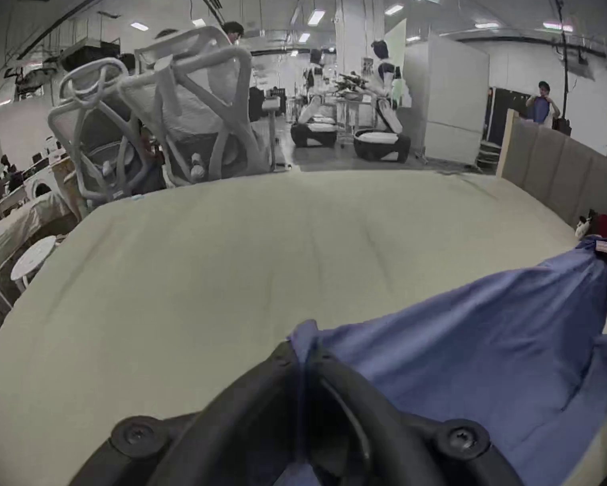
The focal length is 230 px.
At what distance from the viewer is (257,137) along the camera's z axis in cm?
110.8

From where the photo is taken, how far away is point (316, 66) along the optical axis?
262.5 centimetres

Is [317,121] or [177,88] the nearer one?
[177,88]

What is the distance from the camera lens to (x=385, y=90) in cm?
211.9

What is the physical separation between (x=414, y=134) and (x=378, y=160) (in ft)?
2.767

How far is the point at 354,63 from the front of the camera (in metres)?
4.133

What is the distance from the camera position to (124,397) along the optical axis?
0.600ft

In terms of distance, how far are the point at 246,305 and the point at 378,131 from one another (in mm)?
2931

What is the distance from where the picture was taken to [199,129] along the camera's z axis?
2.431 ft

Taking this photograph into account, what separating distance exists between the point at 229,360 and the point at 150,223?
0.498m

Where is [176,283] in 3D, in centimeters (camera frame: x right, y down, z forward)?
(-22.6, 7.1, 36.0)

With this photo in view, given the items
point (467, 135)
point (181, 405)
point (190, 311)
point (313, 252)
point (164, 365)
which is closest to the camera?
point (181, 405)

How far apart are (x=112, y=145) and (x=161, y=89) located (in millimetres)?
588

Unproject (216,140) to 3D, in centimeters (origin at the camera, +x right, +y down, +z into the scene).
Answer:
(-33.9, -40.4, 79.1)

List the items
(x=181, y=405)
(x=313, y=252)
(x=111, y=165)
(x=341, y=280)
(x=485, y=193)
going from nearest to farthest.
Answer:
(x=181, y=405), (x=341, y=280), (x=313, y=252), (x=485, y=193), (x=111, y=165)

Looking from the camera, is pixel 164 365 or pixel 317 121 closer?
pixel 164 365

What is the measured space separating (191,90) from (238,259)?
24.25 inches

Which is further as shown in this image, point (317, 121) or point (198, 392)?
point (317, 121)

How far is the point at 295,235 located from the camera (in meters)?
0.475

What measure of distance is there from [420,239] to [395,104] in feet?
8.976

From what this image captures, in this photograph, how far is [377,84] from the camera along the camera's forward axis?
210.7cm

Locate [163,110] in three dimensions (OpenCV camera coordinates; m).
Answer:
(-0.491, -0.473, 0.616)

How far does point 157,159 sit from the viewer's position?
110.2cm
